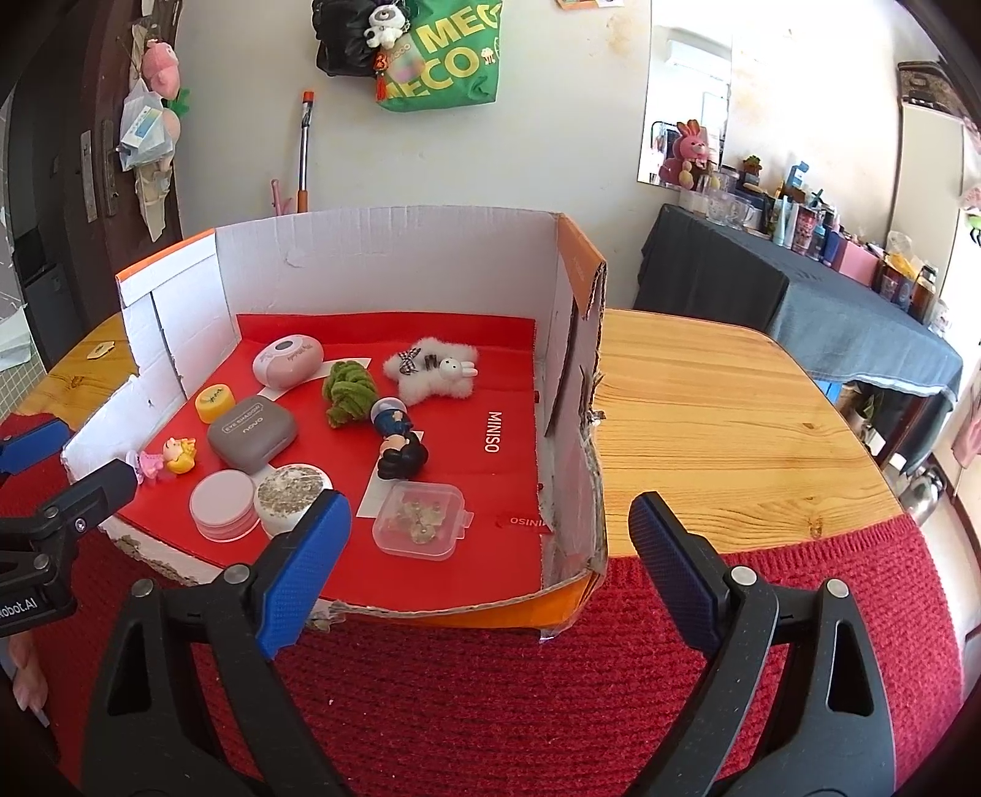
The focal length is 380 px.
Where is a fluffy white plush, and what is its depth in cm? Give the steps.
Pixel: (431, 372)
Opposite edges: (386, 376), (476, 363)
Size in the image = √((476 - 386)² + (376 - 363)²) = 91 px
Actual size ≈ 6.1 cm
Distance = focal length × actual size / size in the image = 380 × 6.1 / 91 = 25.5 cm
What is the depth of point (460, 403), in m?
0.233
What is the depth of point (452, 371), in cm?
22.7
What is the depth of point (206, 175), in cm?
96.7
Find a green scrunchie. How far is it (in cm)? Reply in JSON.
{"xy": [348, 392], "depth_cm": 20.0}
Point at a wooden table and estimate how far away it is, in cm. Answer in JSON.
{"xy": [723, 430], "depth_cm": 23.1}
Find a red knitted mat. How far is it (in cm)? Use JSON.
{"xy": [490, 674], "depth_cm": 11.0}
